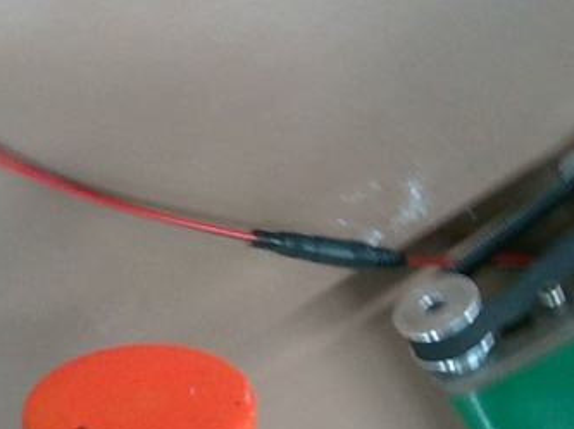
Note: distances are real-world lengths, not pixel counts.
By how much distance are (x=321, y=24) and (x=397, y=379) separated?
6.06 inches

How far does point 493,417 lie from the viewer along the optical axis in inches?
8.88

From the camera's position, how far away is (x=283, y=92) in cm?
24.4

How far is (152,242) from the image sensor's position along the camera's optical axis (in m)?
0.253

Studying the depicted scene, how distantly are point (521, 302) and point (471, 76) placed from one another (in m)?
0.087

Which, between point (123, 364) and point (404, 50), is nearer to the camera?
point (123, 364)

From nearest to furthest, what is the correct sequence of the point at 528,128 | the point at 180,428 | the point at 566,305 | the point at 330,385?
1. the point at 180,428
2. the point at 566,305
3. the point at 528,128
4. the point at 330,385

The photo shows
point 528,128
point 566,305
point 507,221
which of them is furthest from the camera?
point 528,128

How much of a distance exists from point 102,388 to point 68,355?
0.149 m

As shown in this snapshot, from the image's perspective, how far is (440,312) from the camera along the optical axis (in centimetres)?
21.4

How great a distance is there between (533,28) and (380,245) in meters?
0.096

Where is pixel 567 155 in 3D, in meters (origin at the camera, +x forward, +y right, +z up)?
(0.273, 0.106, 0.022)

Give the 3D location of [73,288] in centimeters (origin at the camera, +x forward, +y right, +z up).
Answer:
(25.4, -8.4, -2.9)

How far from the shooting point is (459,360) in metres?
0.215

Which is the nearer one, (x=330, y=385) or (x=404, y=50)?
(x=404, y=50)

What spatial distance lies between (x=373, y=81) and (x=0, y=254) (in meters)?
0.153

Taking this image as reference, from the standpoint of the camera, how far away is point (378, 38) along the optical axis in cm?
24.4

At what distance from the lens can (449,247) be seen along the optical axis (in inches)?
10.94

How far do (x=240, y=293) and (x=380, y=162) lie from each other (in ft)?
0.244

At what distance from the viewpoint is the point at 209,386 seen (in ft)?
0.422

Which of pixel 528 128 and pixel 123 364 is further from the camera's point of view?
pixel 528 128

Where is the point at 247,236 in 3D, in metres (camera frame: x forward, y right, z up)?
(0.258, -0.016, -0.009)

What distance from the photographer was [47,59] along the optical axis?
22.3 centimetres
